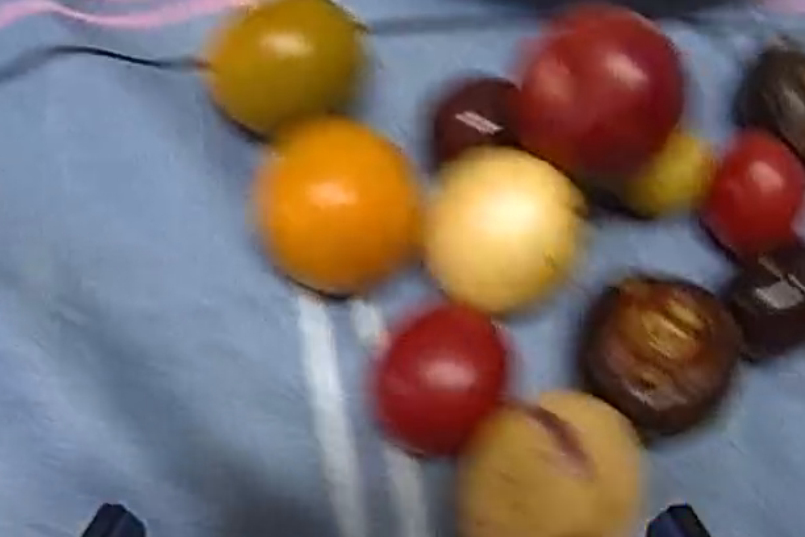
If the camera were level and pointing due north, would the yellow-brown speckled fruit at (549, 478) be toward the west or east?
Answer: East
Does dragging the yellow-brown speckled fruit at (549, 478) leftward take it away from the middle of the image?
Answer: No
